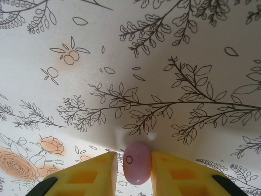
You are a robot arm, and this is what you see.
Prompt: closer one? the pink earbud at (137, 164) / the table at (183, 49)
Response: The table

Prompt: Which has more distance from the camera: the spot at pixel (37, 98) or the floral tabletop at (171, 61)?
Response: The spot at pixel (37, 98)

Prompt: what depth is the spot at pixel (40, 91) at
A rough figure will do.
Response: 9 cm

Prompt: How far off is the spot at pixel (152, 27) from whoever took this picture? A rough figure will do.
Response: 6 cm

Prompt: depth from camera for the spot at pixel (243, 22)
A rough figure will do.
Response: 5 cm

